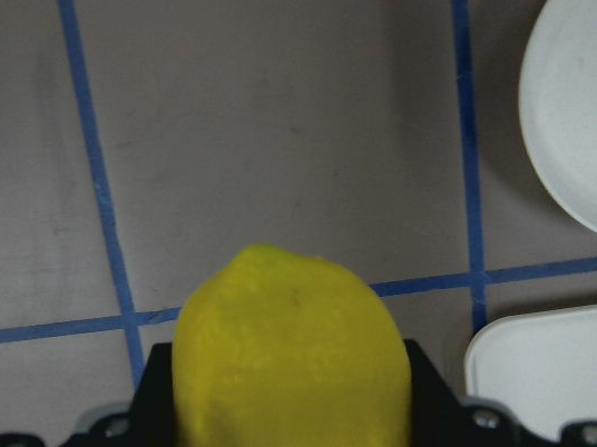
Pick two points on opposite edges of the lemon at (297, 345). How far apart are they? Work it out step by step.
True size ≈ 5.9 cm
Opposite edges: (174, 345), (403, 345)
Size in the image = 403 − 174 = 229 px
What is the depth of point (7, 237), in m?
0.344
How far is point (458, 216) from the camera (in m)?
0.339
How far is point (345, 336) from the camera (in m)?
0.124
